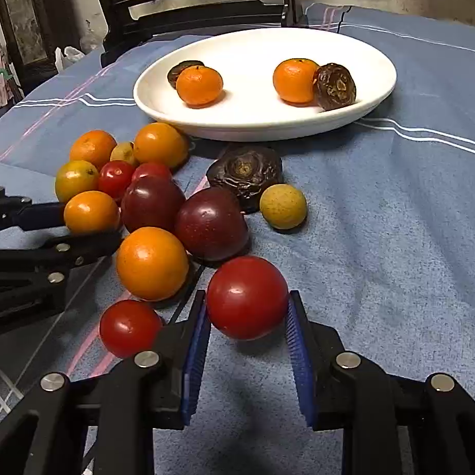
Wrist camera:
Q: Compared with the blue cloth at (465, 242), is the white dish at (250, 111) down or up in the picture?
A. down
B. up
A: B
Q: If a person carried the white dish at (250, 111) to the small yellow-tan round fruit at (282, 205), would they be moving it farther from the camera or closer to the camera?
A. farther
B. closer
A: B
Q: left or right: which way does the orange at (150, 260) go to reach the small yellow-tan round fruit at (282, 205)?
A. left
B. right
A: B
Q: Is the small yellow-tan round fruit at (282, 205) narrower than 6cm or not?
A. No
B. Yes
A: B
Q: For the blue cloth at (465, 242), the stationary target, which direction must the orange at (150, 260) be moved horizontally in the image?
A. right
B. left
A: A
